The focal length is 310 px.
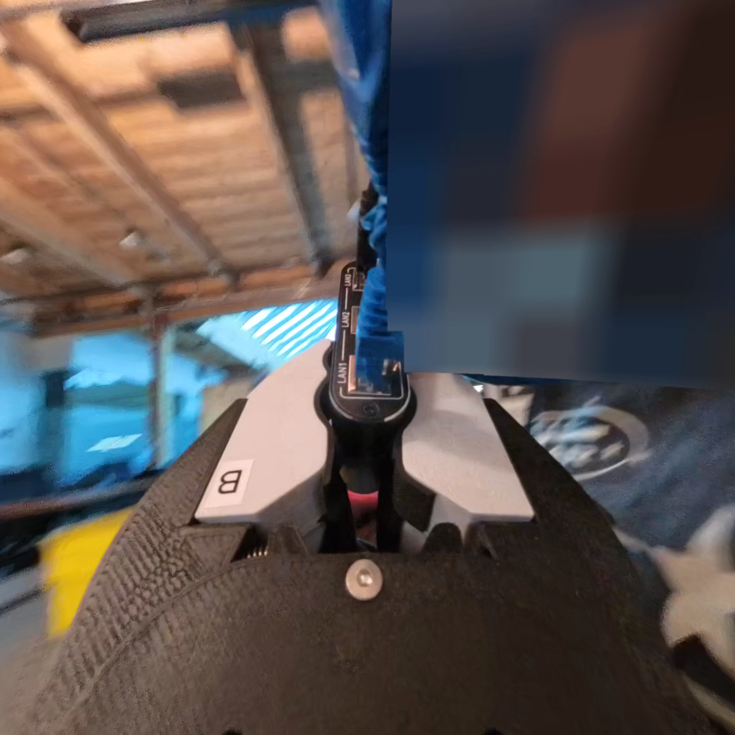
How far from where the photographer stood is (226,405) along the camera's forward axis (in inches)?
61.80

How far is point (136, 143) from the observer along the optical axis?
256.3 cm

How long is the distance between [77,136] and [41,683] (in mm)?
3649

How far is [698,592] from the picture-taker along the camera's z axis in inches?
4.50

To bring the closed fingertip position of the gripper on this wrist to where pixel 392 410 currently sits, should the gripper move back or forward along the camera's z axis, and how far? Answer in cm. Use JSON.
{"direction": "back", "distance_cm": 5.9}

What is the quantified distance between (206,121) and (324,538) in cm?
336.9

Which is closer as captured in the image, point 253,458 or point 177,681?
point 177,681

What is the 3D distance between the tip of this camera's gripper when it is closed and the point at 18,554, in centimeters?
284.2

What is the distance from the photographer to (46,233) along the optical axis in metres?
3.00

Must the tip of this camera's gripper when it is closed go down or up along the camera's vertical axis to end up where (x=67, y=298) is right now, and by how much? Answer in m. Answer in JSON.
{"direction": "up", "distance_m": 1.007}

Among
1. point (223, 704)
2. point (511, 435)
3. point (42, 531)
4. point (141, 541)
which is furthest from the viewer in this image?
point (42, 531)

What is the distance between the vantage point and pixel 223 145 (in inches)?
105.47

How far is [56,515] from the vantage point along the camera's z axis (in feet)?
7.04

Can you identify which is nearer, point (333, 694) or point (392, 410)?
point (333, 694)

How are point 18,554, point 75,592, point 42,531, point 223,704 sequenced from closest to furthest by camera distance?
point 223,704 < point 75,592 < point 18,554 < point 42,531

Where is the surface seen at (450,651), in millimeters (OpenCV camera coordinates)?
(11, 39, 42)

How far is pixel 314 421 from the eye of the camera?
0.09 meters

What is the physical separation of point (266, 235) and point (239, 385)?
293.2cm

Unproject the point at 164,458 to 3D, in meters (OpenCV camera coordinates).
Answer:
(-2.775, 1.247, 4.213)

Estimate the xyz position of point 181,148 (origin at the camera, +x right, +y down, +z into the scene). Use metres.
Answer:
(-1.603, -1.891, 2.660)

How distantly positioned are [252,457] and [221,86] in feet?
10.42

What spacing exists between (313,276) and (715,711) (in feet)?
16.12

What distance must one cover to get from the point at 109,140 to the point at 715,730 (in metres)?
3.58

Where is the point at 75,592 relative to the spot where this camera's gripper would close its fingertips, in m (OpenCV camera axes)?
(-0.322, 0.258, 0.197)

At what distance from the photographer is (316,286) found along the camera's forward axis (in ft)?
15.12

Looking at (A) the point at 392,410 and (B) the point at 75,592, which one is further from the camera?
(B) the point at 75,592

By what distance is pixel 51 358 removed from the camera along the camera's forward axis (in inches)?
178.15
